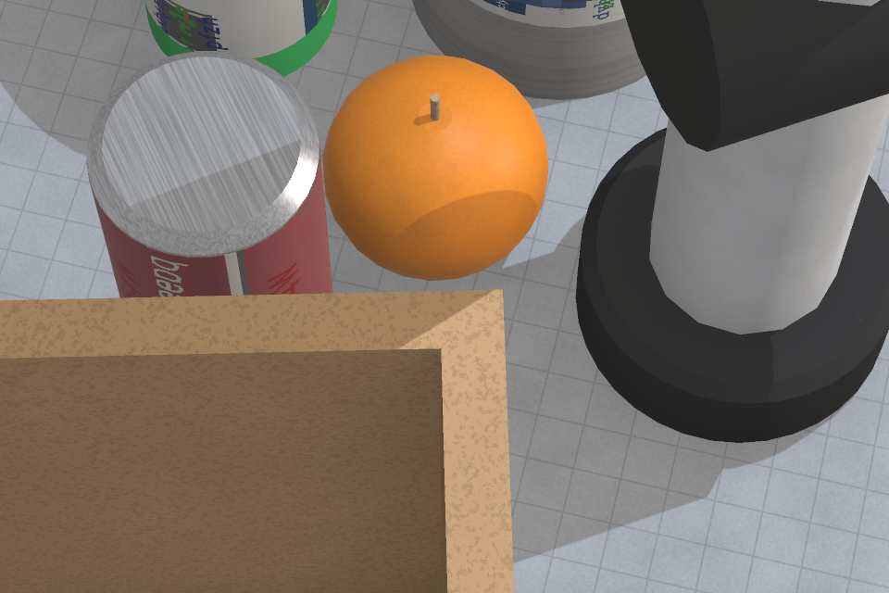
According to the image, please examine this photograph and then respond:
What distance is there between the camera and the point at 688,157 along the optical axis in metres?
0.605

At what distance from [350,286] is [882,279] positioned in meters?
0.146

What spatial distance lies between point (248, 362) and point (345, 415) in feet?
0.113

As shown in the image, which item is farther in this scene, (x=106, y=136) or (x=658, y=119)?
(x=658, y=119)

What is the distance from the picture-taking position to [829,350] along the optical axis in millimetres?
665

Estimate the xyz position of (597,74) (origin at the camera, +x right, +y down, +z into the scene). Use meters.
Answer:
(0.044, -0.063, 0.726)

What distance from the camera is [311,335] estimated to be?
0.518 meters

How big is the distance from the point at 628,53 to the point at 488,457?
24.1 centimetres

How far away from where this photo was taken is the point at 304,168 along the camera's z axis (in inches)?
22.71

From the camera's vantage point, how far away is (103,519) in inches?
23.64

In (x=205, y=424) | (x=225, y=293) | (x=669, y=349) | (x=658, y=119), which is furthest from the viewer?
(x=658, y=119)

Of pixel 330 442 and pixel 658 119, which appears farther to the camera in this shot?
pixel 658 119

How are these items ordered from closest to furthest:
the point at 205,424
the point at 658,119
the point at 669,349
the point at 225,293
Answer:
the point at 205,424, the point at 225,293, the point at 669,349, the point at 658,119

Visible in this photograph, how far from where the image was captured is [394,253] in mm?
679

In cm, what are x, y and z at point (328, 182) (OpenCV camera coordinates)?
(-3.1, -3.0, 68.6)

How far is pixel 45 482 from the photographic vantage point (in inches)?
22.76

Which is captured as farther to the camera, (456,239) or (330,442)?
(456,239)

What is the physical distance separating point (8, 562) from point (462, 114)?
165 mm

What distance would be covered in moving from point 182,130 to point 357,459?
0.085 m

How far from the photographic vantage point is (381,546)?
622mm

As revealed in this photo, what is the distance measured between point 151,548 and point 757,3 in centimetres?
20.8

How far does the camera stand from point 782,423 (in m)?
0.679

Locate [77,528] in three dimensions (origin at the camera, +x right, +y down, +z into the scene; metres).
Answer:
(-0.087, 0.055, 0.606)
